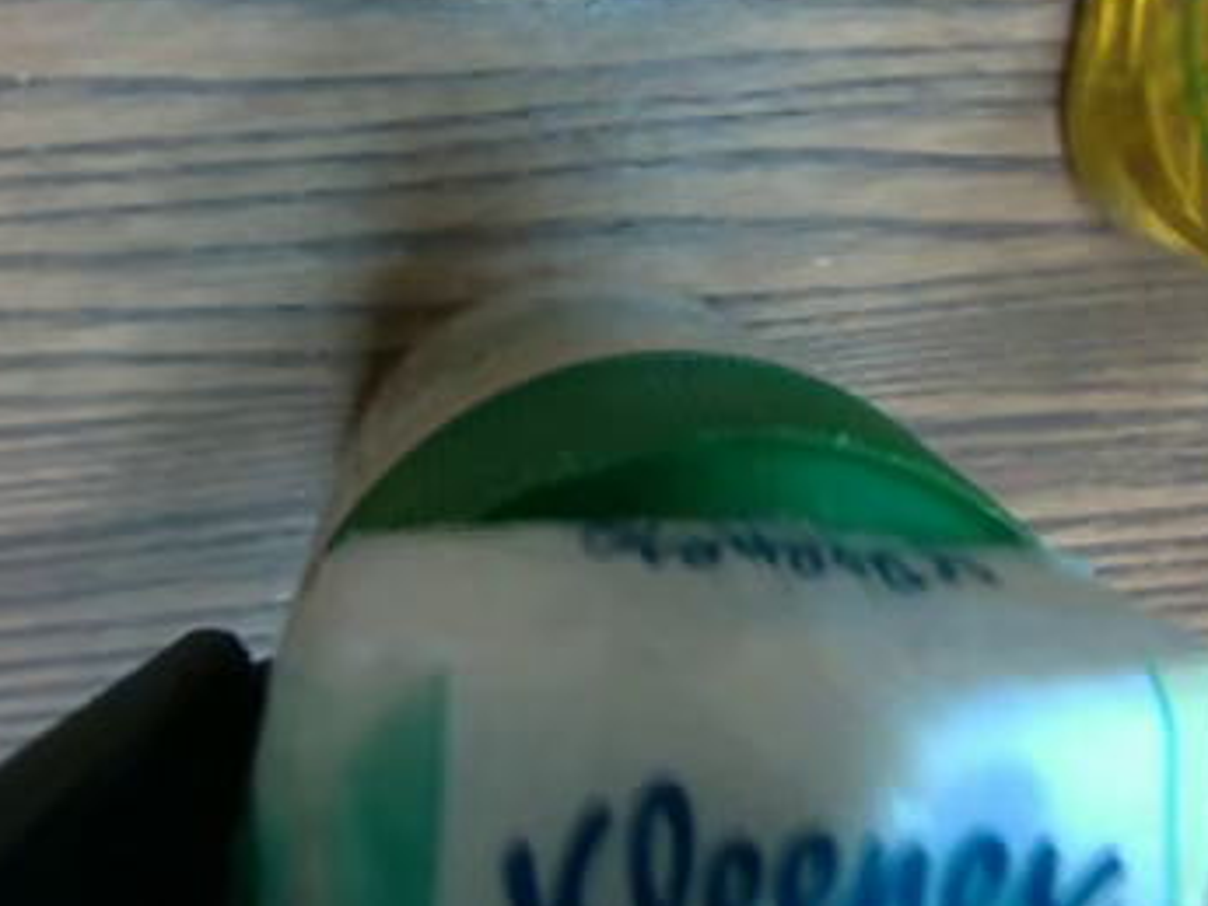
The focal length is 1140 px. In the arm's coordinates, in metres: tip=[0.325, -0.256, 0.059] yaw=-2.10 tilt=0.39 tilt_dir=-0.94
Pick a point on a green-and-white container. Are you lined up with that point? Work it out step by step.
Green-and-white container: pixel (705, 680)
Where the gripper would land: (561, 491)
Offset right in the picture ~ -0.001 m
Offset up in the picture ~ 0.018 m, after correcting for the viewing angle (in raw pixels, the point is below the landing spot)
Picture right, in the arm's axes = (cos(yaw), sin(yaw)) = (cos(-2.10), sin(-2.10)) = (-0.505, -0.863)
Picture up, in the arm's axes = (-sin(yaw), cos(yaw)) = (0.863, -0.505)
Move = offset right * picture right + offset up * picture up = -0.001 * (-0.505, -0.863) + 0.018 * (0.863, -0.505) = (0.016, -0.008) m
Goal = tip + move = (0.325, -0.256) + (0.016, -0.008) = (0.341, -0.264) m
Length of the move = sqrt(0.016**2 + (-0.008)**2) = 0.018 m
Lined up (within 0.02 m)? 0.018 < 0.02, so yes
